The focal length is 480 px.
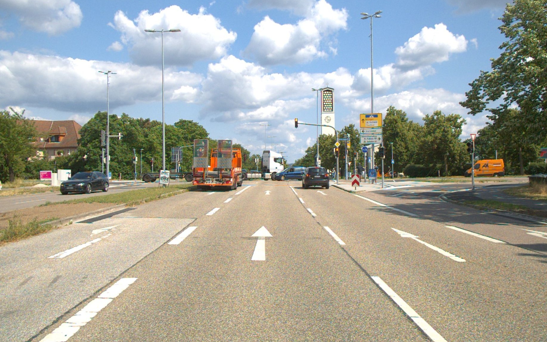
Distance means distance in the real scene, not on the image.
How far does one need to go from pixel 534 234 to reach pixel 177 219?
32.1 ft

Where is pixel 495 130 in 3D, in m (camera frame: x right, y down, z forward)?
(12.00, -2.08, 25.77)

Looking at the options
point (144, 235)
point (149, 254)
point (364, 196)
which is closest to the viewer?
point (149, 254)

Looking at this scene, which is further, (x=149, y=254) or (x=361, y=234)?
(x=361, y=234)

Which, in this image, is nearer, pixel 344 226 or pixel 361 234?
pixel 361 234

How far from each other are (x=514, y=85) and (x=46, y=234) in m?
23.2

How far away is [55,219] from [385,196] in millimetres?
17910

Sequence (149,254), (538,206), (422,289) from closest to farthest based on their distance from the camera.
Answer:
(422,289), (149,254), (538,206)

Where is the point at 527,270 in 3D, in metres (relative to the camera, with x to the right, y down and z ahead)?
(4.00, 1.50, 7.51)

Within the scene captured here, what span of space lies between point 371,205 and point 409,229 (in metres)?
8.12

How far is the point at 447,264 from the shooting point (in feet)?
25.9

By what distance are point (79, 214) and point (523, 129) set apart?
20274 mm

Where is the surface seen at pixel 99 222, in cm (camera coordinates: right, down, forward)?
(-483, 137, 1341)

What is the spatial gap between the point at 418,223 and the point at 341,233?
139 inches

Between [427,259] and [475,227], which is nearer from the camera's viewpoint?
[427,259]

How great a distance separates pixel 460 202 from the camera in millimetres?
21483

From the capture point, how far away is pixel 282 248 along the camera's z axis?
9.28 m

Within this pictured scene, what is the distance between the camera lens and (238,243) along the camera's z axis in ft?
32.4

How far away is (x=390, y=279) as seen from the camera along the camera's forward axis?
6847mm

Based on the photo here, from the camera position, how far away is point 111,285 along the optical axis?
6.35 m

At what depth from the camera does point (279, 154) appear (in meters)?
65.0

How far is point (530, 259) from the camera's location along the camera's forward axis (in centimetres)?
847

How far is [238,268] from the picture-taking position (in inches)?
295
